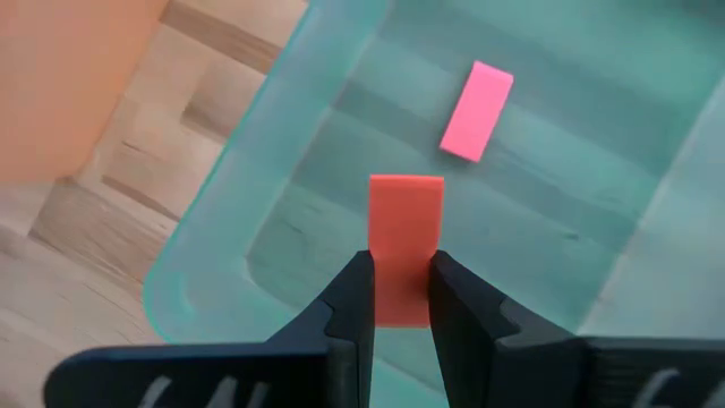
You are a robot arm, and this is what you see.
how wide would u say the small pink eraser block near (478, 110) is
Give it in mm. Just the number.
22
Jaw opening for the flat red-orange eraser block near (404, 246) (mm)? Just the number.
18
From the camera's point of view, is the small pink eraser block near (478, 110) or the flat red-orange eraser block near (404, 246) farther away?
small pink eraser block
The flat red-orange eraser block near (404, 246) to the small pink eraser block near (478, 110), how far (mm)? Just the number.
110
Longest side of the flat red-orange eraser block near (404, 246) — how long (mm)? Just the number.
43
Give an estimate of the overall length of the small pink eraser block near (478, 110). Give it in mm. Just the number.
49
